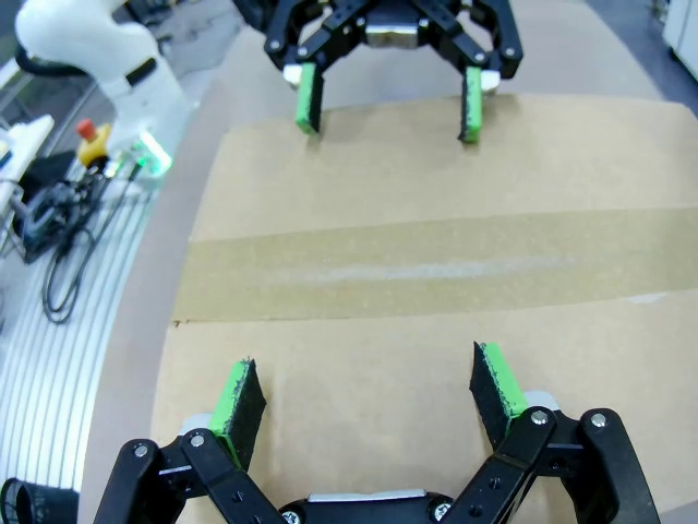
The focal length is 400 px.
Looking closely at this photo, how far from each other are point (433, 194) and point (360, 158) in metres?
0.047

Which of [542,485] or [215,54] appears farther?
[215,54]

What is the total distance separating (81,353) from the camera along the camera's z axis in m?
0.479

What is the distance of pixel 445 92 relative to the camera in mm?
394

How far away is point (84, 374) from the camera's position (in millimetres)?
460

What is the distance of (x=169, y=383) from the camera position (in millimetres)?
160

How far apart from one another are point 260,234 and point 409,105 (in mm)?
123

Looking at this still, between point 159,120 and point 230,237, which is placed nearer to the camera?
point 230,237

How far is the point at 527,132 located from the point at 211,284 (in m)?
0.186

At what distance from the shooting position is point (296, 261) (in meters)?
0.181

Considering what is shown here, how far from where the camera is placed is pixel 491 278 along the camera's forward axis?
15.8cm

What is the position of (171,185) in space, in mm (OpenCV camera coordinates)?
(-195, -93, 399)

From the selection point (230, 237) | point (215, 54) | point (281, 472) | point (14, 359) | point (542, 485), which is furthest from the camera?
point (215, 54)

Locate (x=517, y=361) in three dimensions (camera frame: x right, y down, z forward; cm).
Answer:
(6.4, 3.5, 13.9)

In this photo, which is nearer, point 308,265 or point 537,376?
point 537,376

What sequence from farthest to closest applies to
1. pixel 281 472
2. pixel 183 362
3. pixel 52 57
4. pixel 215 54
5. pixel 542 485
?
pixel 215 54, pixel 52 57, pixel 183 362, pixel 281 472, pixel 542 485

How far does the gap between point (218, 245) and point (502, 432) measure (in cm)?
15.6

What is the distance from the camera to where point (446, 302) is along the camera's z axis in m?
0.157

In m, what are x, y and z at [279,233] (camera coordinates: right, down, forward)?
(-0.034, -0.018, 0.191)

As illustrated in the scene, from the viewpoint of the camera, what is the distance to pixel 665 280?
0.140 m

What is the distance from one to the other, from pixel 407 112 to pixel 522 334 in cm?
14.8

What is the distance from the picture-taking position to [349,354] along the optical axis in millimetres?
154

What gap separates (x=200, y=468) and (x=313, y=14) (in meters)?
0.263
